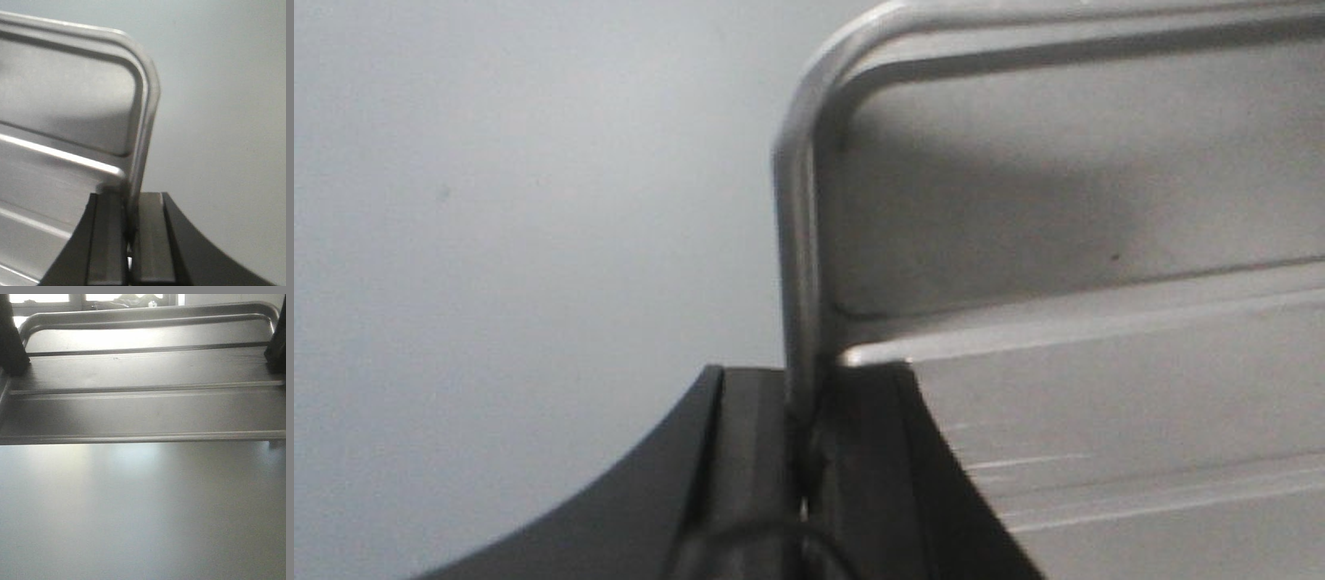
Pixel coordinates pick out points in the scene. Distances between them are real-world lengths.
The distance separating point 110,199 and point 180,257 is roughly four centimetres.
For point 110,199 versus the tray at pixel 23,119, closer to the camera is point 110,199.
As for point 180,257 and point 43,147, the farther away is point 43,147.
